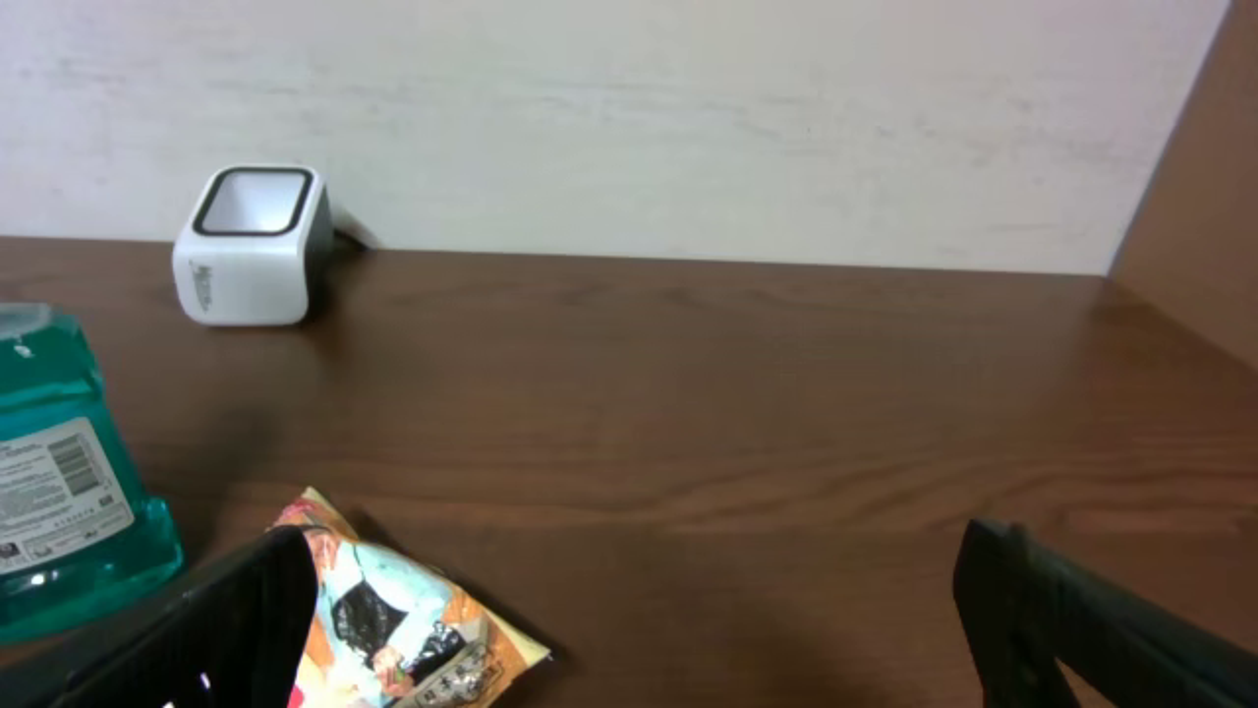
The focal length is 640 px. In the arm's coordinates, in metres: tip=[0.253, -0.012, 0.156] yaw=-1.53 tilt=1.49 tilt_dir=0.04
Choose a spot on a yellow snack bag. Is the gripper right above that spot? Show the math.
Yellow snack bag: at (407, 648)
Going straight down, the gripper lands: below the picture
Gap right in the picture: about -0.069 m
Gap up in the picture: about 0.071 m
Picture right, in the arm's axes = (cos(yaw), sin(yaw)) = (cos(-1.53), sin(-1.53)) = (0.041, -0.999)
Picture up, in the arm's axes = (-sin(yaw), cos(yaw)) = (0.999, 0.041)
Move = gap right * picture right + gap up * picture up = -0.069 * (0.041, -0.999) + 0.071 * (0.999, 0.041) = (0.068, 0.072) m
Target = tip + move = (0.253, -0.012) + (0.068, 0.072) = (0.321, 0.060) m
Distance to move = sqrt(0.068^2 + 0.072^2) = 0.099 m
Lined up (within 0.02 m)? 0.099 >= 0.02, so no
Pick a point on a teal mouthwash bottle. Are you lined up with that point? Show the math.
Teal mouthwash bottle: at (89, 539)
Going straight down, the gripper lands: below the picture
Gap right in the picture: about -0.203 m
Gap up in the picture: about 0.109 m
Picture right, in the arm's axes = (cos(yaw), sin(yaw)) = (cos(-1.53), sin(-1.53)) = (0.041, -0.999)
Picture up, in the arm's axes = (-sin(yaw), cos(yaw)) = (0.999, 0.041)
Move = gap right * picture right + gap up * picture up = -0.203 * (0.041, -0.999) + 0.109 * (0.999, 0.041) = (0.101, 0.207) m
Target = tip + move = (0.253, -0.012) + (0.101, 0.207) = (0.354, 0.195) m
Distance to move = sqrt(0.101^2 + 0.207^2) = 0.230 m
Lined up (within 0.02 m)? 0.230 >= 0.02, so no
